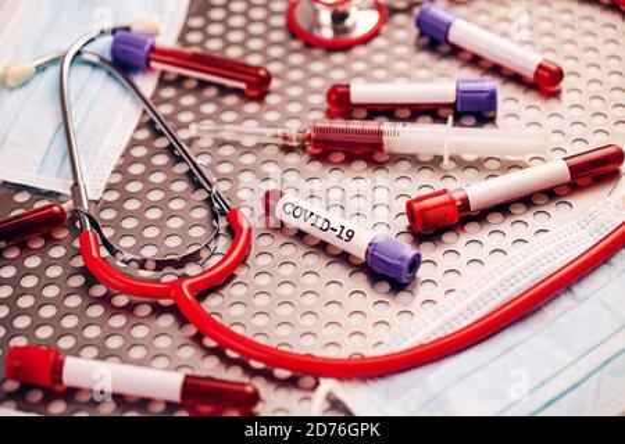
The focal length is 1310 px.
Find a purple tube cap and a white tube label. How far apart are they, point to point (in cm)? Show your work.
Purple tube cap: pixel (393, 258), depth: about 56.7 cm
White tube label: pixel (122, 379), depth: about 53.6 cm
Gap across the image: about 12.3 cm
Depth gap = 56.7 - 53.6 = 3.1 cm
Total distance = sqrt(gap across the image^2 + depth gap^2) = sqrt(12.3^2 + 3.1^2) = 12.7 cm
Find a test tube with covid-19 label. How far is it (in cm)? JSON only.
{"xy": [345, 236], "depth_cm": 58.0}
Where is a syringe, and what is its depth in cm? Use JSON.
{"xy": [385, 139], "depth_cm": 62.3}
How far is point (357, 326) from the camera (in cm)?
56.1
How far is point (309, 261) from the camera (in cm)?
58.7
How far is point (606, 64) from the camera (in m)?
0.657
